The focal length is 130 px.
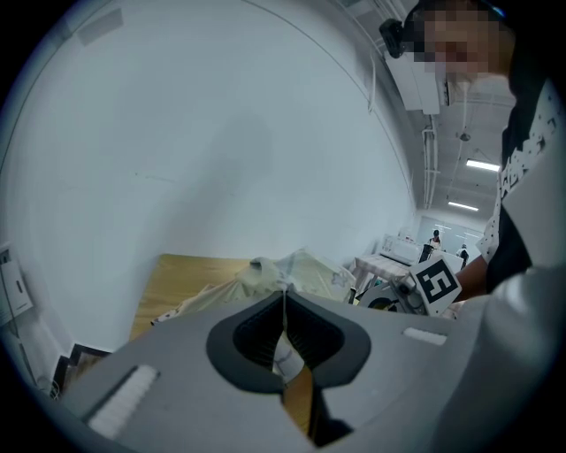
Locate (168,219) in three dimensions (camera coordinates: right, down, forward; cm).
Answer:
(-38.3, -1.7, 35.8)

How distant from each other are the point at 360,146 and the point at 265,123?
77.6 cm

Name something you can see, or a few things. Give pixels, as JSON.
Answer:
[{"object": "fabric", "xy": [296, 269]}]

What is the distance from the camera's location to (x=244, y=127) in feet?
1.384

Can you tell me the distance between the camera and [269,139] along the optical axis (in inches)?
19.11

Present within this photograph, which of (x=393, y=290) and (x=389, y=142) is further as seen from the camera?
(x=389, y=142)

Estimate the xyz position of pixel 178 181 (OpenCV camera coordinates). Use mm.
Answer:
(-343, -139, 351)

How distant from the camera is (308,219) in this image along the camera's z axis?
2.299 feet

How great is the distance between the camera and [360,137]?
2.707 feet

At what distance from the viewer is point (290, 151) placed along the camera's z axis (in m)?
0.551

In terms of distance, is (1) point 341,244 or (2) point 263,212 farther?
(1) point 341,244

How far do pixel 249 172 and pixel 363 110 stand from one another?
1.121m

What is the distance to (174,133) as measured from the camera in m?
0.300

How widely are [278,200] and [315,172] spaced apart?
0.262 meters

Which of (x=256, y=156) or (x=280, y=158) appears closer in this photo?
(x=256, y=156)

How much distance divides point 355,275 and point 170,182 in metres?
1.294

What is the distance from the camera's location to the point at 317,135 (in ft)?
1.998

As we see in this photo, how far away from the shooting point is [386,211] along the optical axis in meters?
1.439
